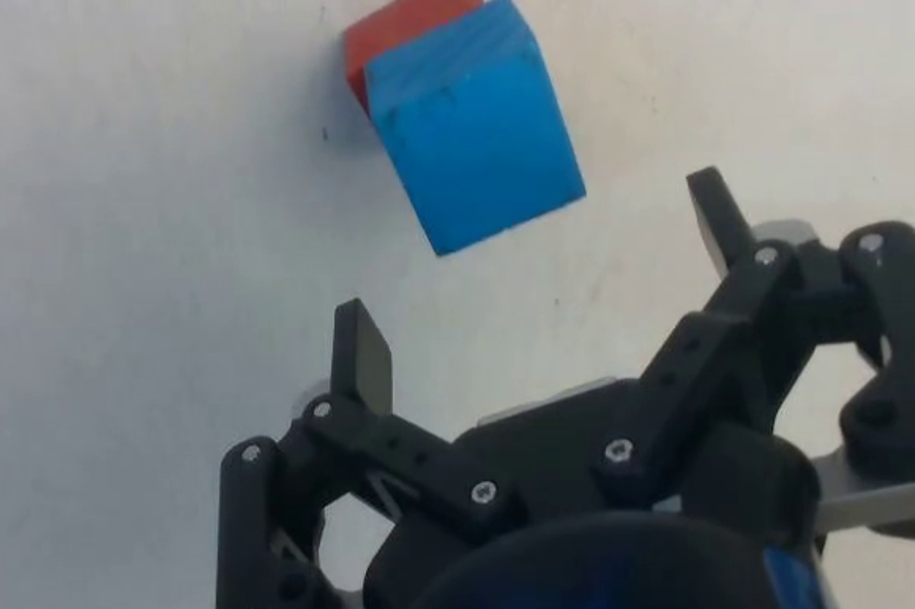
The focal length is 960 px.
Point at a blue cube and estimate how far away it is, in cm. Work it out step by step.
Pixel: (464, 111)
Endpoints: (393, 161), (553, 92)
Size in pixels = √((553 − 393)² + (161 − 92)²) = 174 px
Real size ≈ 4.6 cm
Distance = focal length × real size ÷ size in pixels = 960 × 4.6 ÷ 174 = 25.4 cm
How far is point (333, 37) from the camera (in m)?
0.350
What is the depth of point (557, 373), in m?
0.445
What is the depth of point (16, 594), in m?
0.514
